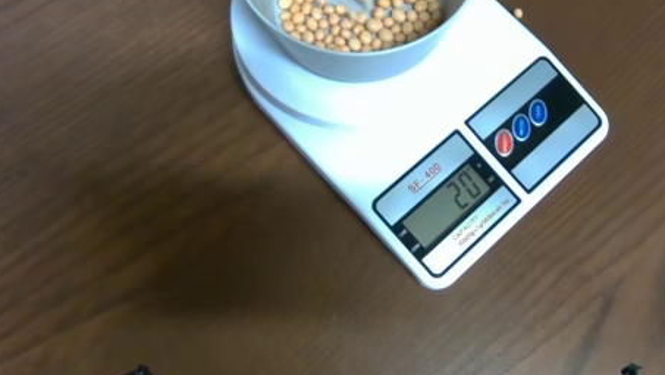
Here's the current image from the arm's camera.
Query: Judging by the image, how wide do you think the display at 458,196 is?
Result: About 20 millimetres.
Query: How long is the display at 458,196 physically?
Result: 50 millimetres end to end.
